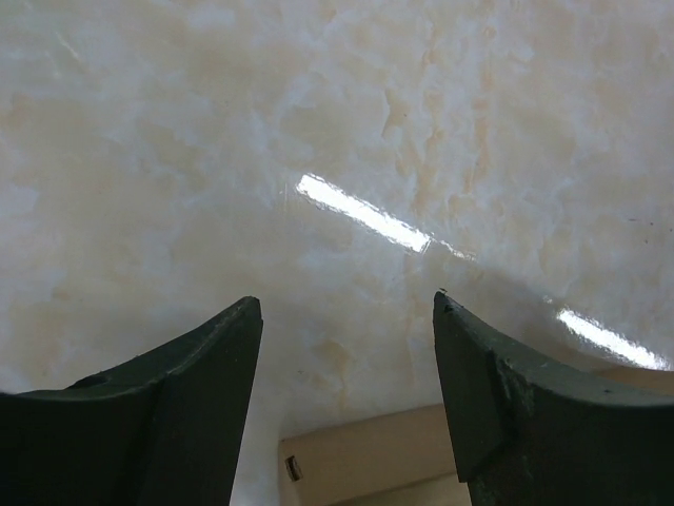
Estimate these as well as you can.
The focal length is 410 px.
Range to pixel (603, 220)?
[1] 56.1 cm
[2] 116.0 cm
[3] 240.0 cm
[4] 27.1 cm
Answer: 4
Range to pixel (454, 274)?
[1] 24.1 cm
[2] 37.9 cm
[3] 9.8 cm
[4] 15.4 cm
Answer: 1
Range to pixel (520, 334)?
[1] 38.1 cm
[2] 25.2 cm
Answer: 2
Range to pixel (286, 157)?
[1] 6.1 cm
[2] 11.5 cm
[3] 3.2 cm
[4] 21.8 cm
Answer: 4
